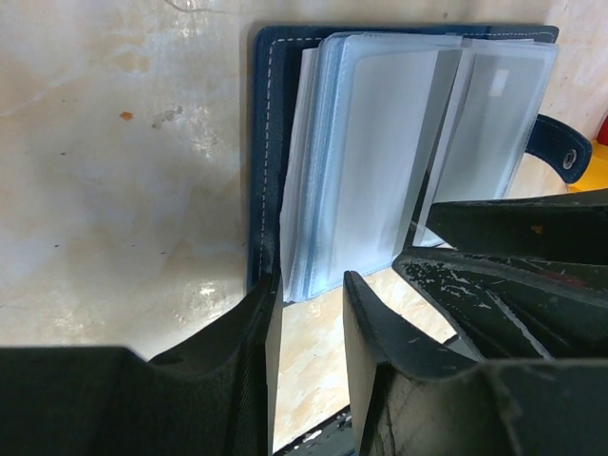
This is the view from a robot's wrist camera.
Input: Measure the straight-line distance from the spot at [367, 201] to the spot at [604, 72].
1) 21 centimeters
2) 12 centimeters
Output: 1
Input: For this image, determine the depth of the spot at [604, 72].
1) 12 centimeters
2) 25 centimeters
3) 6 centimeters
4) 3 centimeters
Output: 2
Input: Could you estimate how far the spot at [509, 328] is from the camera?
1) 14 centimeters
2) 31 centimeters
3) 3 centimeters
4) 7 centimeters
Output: 1
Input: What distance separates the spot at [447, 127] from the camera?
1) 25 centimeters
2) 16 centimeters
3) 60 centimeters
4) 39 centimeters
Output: 2
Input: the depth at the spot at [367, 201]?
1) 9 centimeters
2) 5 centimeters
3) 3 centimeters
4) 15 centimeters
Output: 4
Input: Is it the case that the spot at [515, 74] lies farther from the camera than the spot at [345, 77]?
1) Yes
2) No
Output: 1
